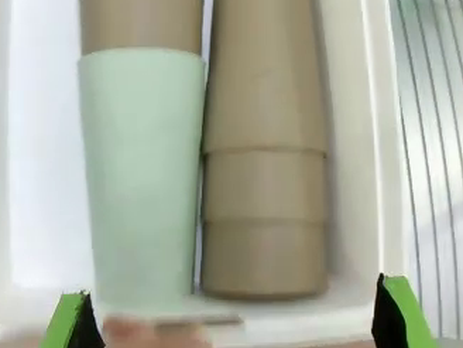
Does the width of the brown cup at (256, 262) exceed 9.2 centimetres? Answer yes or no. No.
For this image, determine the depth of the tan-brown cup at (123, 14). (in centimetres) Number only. 27.7
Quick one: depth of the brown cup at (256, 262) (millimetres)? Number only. 272
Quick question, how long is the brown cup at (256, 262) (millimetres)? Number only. 72
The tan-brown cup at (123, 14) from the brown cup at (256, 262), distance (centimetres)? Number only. 15.4
